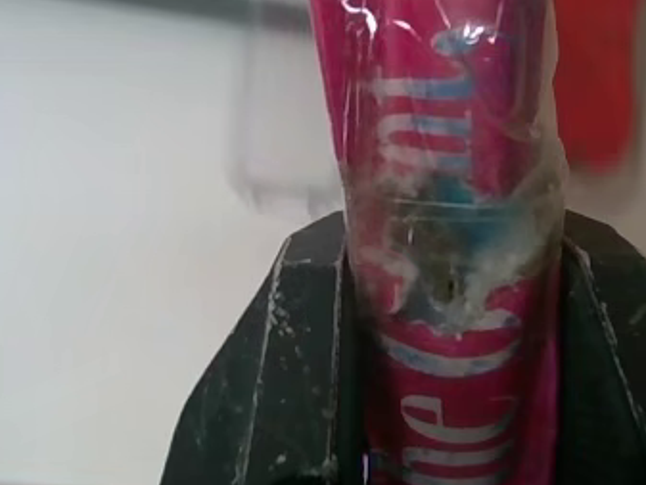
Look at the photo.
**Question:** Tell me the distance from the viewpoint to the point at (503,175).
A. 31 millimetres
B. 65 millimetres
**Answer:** B. 65 millimetres

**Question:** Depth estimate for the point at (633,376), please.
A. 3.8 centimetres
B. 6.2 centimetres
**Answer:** B. 6.2 centimetres

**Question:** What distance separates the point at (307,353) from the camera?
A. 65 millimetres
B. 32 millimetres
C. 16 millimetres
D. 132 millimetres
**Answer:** A. 65 millimetres

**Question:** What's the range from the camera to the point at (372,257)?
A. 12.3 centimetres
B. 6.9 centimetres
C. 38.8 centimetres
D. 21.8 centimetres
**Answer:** B. 6.9 centimetres

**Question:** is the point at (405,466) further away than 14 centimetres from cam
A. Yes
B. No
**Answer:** B. No

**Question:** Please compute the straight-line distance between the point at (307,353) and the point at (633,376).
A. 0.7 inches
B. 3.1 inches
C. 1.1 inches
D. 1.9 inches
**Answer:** C. 1.1 inches

